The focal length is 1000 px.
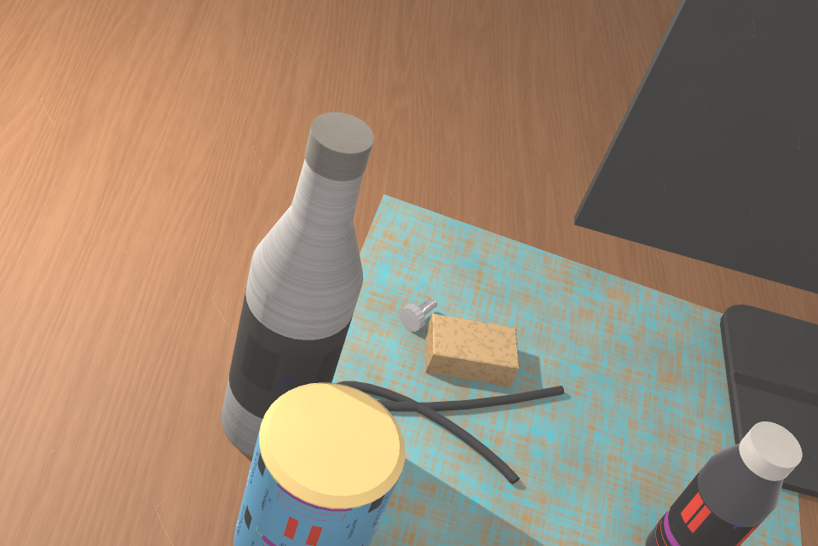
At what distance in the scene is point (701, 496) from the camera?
575 millimetres

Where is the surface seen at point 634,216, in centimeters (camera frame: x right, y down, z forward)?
(14.6, -3.7, 64.9)

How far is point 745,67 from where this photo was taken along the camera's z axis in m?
0.57

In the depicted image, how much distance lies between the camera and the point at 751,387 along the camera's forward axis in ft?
2.43

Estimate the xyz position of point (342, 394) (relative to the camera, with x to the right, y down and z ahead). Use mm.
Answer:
(-34, 62, 517)

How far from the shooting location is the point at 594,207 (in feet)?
2.13

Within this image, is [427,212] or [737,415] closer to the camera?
[737,415]

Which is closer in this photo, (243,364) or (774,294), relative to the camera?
(243,364)

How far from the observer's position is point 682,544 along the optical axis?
1.955 feet

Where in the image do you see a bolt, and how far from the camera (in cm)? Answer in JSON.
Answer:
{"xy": [416, 315], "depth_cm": 69.7}

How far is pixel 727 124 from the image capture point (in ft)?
1.95

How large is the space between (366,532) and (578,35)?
70.0cm

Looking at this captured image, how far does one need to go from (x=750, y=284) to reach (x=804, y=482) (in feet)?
0.67

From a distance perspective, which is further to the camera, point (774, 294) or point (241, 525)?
point (774, 294)

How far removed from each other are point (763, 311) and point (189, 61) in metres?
0.52

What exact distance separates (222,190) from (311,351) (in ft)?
0.86

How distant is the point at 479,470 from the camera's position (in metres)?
0.64

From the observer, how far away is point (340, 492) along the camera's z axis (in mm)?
477
